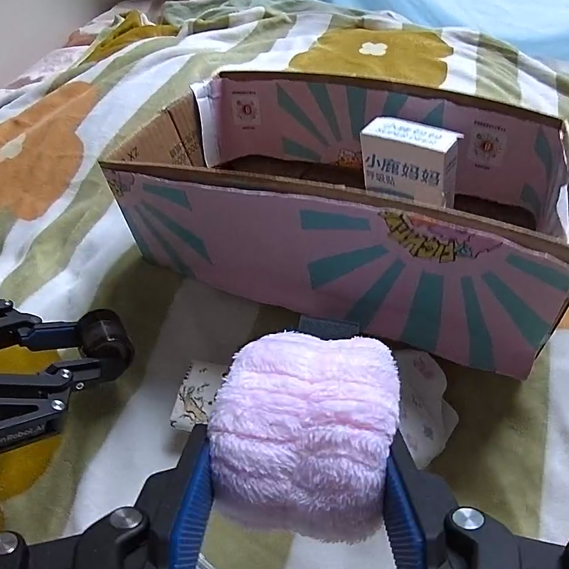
Query: need width of the fluffy pink cloth at [305, 415]
[A] 12 millimeters
[B] 48 millimeters
[C] 24 millimeters
Result: [B] 48 millimeters
Query: I want to know how far the fluffy pink cloth at [305, 415] is from the camera.
[A] 63 millimeters
[B] 109 millimeters
Result: [B] 109 millimeters
